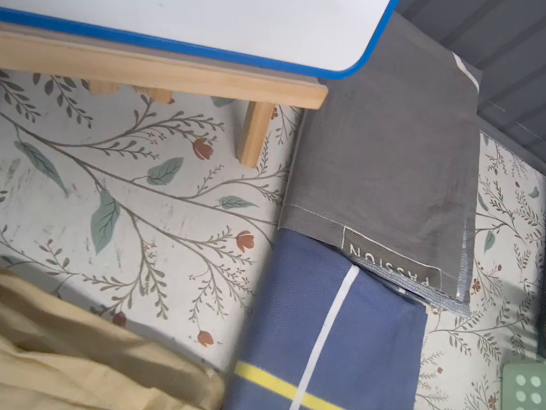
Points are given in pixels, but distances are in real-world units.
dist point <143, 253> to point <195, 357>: 8cm
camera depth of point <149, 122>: 28cm
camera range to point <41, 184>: 24cm
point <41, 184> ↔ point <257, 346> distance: 17cm
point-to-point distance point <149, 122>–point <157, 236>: 8cm
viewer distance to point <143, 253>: 25cm
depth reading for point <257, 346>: 25cm
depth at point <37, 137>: 24cm
